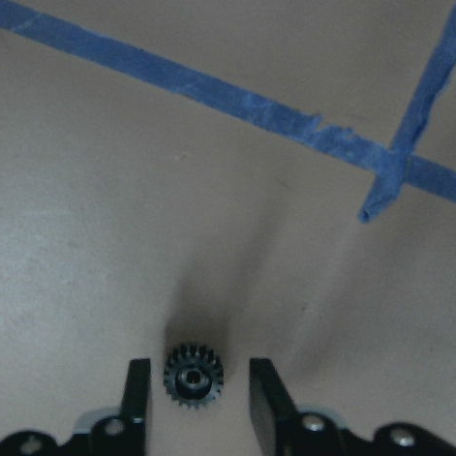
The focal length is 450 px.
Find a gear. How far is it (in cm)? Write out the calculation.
Pixel: (194, 369)
Endpoints: (193, 344), (193, 407)
Apparent span = 407 - 344 = 63 px
Actual span ≈ 2.2 cm
Depth = focal length × actual span / apparent span = 450 × 2.2 / 63 = 15.7 cm
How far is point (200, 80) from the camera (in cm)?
15.6
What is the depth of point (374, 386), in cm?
16.3
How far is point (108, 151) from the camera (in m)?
0.161
